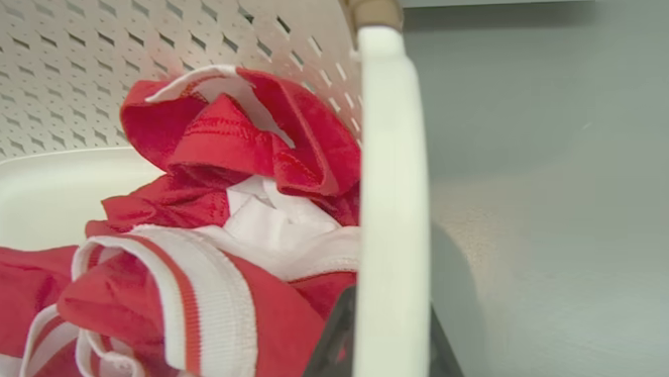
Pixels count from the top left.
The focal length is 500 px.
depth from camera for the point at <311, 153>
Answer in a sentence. The point at <311, 153> appears at a camera distance of 18.8 centimetres.
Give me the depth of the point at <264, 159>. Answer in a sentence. The depth of the point at <264, 159> is 19.0 centimetres.
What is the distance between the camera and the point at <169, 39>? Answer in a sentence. The point at <169, 39> is at a depth of 20.9 centimetres.
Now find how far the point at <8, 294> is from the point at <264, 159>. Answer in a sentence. From the point at <264, 159> to the point at <8, 294> it is 9.7 centimetres.
